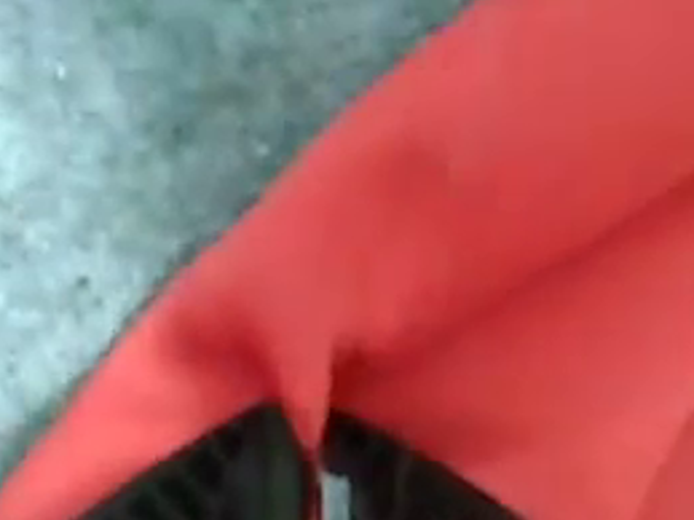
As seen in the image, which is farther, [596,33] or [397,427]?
[397,427]

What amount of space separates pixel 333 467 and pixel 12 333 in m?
0.035

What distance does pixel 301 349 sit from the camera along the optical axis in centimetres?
11.4

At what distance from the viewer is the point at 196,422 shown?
120 millimetres

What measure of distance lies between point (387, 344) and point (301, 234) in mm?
14

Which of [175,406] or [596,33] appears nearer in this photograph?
[596,33]

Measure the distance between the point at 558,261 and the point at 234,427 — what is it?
0.036m

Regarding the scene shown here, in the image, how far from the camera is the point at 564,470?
12.2 cm

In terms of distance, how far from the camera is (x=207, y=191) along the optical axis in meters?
0.114

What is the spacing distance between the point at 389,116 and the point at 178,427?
0.039 m

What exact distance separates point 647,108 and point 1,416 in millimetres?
74

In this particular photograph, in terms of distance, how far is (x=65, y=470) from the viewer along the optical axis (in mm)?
124

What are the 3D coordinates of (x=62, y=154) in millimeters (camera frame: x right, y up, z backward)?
(-26, 10, -112)

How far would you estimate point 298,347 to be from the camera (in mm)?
114

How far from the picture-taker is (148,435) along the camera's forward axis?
120 millimetres

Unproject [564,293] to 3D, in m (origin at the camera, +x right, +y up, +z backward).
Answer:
(0.020, -0.003, -0.113)

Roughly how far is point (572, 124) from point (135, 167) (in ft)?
0.133

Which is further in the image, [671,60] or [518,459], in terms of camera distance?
[518,459]

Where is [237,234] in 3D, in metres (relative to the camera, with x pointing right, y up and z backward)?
(-0.010, 0.002, -0.111)

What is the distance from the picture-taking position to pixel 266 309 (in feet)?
0.366

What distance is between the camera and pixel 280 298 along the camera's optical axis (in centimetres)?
11.1
